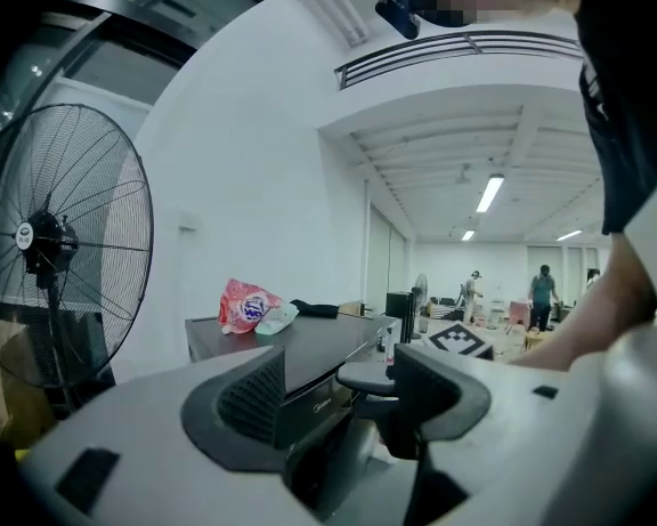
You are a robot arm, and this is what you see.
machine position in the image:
(306,349)
